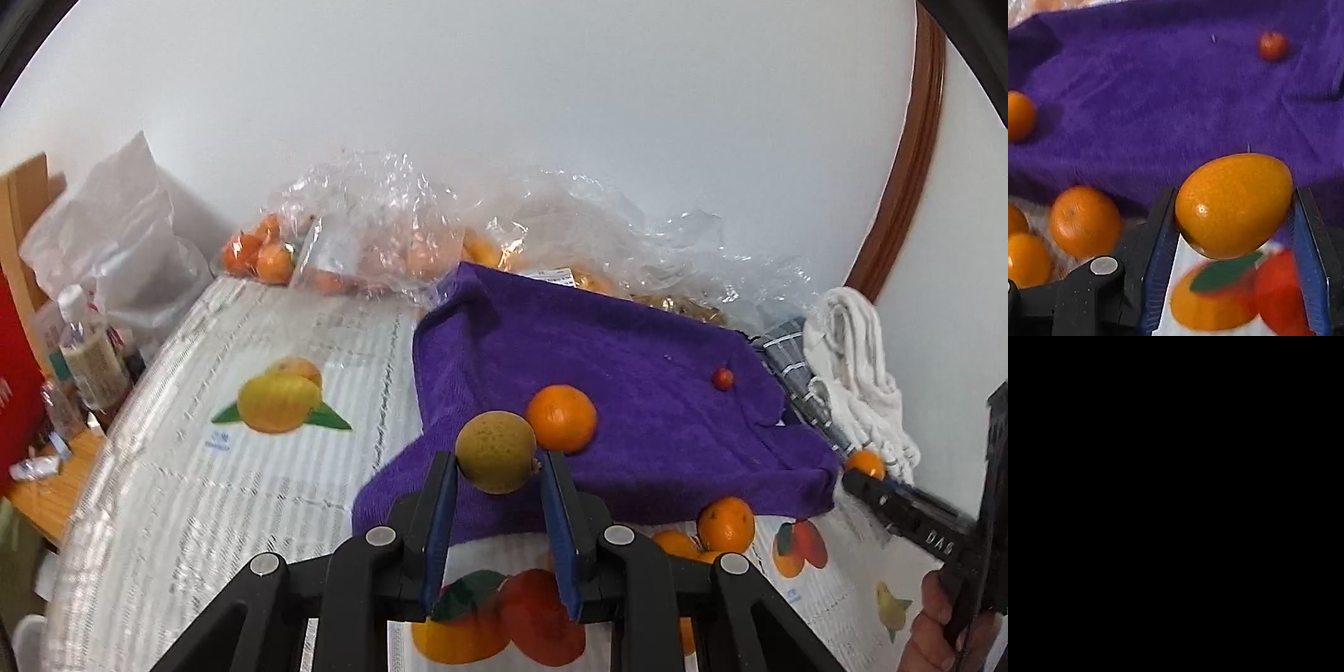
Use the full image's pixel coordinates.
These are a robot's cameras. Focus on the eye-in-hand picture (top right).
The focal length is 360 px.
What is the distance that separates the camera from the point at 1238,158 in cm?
11.5

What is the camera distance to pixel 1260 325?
15.7 centimetres

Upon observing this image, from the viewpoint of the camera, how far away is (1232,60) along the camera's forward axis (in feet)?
0.91

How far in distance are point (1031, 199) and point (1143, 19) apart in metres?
0.20

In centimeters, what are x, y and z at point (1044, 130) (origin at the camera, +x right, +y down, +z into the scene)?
(-10.8, -2.7, 28.5)

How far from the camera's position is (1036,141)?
279mm

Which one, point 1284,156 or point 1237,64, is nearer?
point 1284,156

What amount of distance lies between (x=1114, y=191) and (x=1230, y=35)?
183 millimetres

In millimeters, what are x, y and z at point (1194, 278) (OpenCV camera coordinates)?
(8, 57, 182)

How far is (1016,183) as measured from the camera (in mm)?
232

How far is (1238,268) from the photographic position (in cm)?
17.8

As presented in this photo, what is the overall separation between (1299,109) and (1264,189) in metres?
0.13

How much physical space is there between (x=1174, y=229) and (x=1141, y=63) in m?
0.23

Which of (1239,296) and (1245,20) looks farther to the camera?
(1245,20)

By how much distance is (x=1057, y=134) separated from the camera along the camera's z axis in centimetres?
27.8

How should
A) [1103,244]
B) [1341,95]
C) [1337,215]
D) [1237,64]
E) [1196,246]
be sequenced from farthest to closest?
[1237,64] > [1341,95] > [1103,244] > [1337,215] > [1196,246]

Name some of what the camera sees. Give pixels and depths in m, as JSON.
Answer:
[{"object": "tiny red fruit", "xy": [1273, 45], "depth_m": 0.255}, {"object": "oval orange fruit", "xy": [1235, 214], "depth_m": 0.105}]

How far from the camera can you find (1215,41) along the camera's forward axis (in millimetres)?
303
